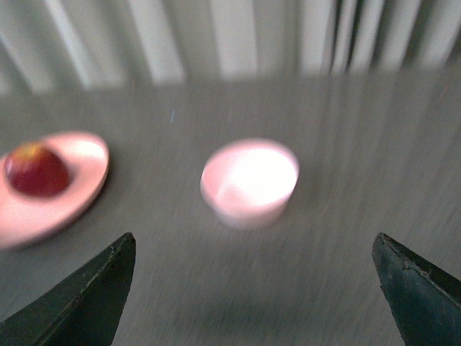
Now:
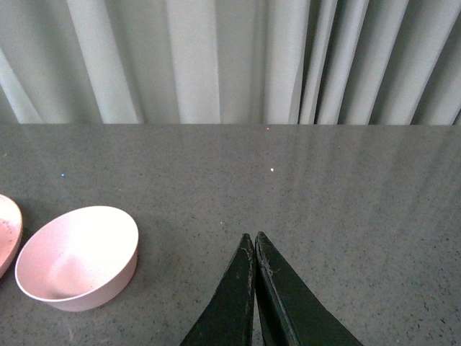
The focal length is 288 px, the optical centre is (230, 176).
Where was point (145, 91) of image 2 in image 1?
[188, 48]
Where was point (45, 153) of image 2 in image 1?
[111, 107]
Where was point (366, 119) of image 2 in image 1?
[401, 58]
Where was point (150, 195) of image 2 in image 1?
[200, 135]
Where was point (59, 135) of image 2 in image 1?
[119, 92]
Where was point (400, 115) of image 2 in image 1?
[437, 51]
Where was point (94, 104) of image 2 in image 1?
[145, 63]
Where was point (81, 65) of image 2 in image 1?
[132, 28]
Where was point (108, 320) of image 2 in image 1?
[179, 218]
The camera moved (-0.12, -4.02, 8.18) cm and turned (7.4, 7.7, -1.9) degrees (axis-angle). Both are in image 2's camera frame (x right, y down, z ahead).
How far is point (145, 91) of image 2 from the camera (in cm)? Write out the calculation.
Match in image 1: (188, 48)
Lens distortion: small
Without the rotation = (188, 48) rotated by (-7.4, -7.7, 1.9) degrees = (154, 86)
Parallax in x = 154 - 145 = 9 px, too small to triangulate
Estimated depth ~ 60.7 cm
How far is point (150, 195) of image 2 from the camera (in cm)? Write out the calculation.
Match in image 1: (200, 135)
Lens distortion: small
Without the rotation = (200, 135) rotated by (-7.4, -7.7, 1.9) degrees = (161, 170)
Parallax in y = 170 - 195 = -25 px
Pixels from centre = 170 - 176 = -6 px
Depth = (focal length * move down - pixels from centre * move ahead) / parallax = (288 * (-4.02) - (-6) * 8.18) / (-25) = (-1157.76 - (-49.08)) / (-25) = -1108.68 / (-25) = 44.3 cm
